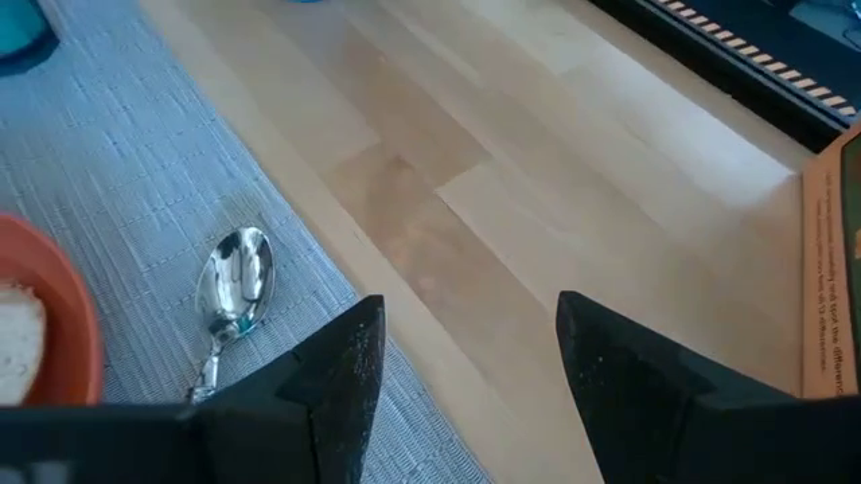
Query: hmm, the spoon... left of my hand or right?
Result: left
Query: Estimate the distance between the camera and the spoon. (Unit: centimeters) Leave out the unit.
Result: 20.6
